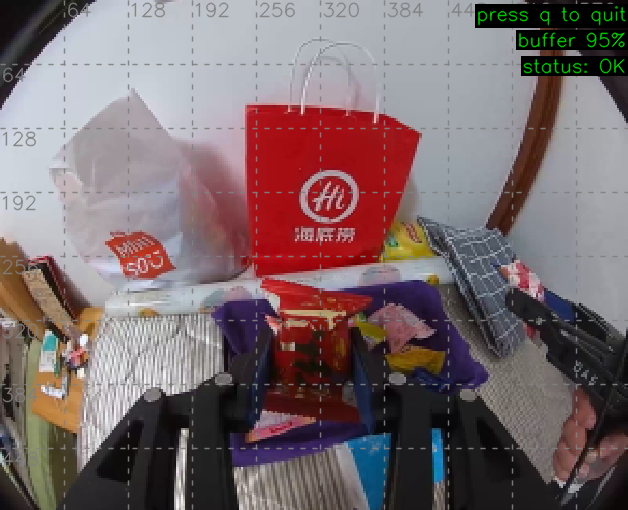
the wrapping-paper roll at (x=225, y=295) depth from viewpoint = 12.8 in
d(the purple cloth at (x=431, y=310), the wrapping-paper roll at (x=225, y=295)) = 12.8 in
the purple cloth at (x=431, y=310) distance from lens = 14.2 in
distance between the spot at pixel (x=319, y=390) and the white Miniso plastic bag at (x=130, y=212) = 10.8 in
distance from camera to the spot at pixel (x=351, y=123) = 9.9 in
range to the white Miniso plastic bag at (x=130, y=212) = 8.6 in
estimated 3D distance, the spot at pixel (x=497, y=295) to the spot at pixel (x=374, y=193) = 13.4 in
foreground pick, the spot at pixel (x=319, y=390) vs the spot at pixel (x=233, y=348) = the spot at pixel (x=319, y=390)
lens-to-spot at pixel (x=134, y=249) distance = 10.6 in
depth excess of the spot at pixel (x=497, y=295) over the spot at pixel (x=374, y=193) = 2.3 in
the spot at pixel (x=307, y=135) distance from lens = 10.1 in
